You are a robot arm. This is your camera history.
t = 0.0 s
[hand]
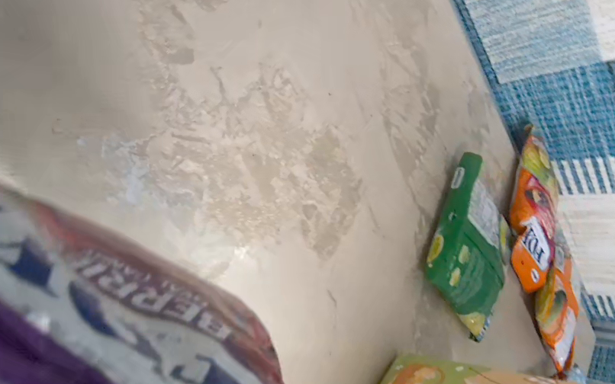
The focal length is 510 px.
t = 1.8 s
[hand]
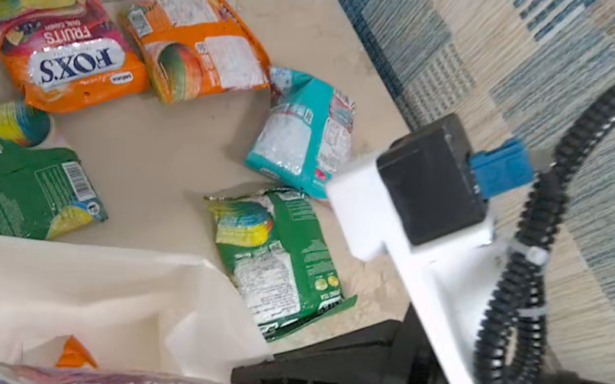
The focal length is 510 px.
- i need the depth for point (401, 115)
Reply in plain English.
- The distance from the camera to point (401, 115) is 74.1 cm.
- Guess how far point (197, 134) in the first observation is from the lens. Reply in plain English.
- The estimated depth of point (197, 134) in the first observation from the camera is 31.9 cm.
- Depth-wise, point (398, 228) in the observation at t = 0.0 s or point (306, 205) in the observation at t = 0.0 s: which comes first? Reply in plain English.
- Comparing point (398, 228) in the observation at t = 0.0 s with point (306, 205) in the observation at t = 0.0 s, the nearer to the camera is point (306, 205) in the observation at t = 0.0 s.
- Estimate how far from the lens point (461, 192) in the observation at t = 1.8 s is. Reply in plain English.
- The camera sees point (461, 192) in the observation at t = 1.8 s at a depth of 15.5 cm.
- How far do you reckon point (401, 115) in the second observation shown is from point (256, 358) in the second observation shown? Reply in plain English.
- The 3D distance between point (401, 115) in the second observation shown and point (256, 358) in the second observation shown comes to 55.0 cm.
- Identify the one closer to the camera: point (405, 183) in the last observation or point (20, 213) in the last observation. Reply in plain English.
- Point (405, 183) in the last observation and point (20, 213) in the last observation differ in depth, and the closer of them is point (405, 183) in the last observation.
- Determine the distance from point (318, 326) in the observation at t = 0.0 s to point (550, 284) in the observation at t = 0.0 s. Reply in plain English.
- The actual distance between point (318, 326) in the observation at t = 0.0 s and point (550, 284) in the observation at t = 0.0 s is close to 41.4 cm.
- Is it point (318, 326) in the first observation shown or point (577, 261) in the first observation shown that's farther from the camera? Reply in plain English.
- Of the pair point (318, 326) in the first observation shown and point (577, 261) in the first observation shown, the one farther out is point (577, 261) in the first observation shown.
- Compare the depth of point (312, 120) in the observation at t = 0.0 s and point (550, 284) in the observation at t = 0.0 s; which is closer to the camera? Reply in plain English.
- Of point (312, 120) in the observation at t = 0.0 s and point (550, 284) in the observation at t = 0.0 s, the one in front from the camera's view is point (312, 120) in the observation at t = 0.0 s.
